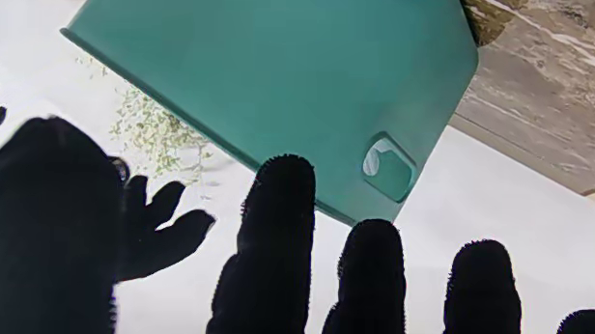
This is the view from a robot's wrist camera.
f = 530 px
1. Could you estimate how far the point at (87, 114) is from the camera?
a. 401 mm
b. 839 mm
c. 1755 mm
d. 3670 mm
b
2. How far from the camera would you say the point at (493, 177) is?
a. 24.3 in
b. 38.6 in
a
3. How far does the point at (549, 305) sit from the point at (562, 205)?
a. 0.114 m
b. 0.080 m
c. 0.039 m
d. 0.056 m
a
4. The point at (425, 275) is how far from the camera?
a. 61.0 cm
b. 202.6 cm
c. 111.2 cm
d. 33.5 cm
a
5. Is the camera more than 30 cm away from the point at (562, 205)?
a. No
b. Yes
b
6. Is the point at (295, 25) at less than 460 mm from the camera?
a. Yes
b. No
a
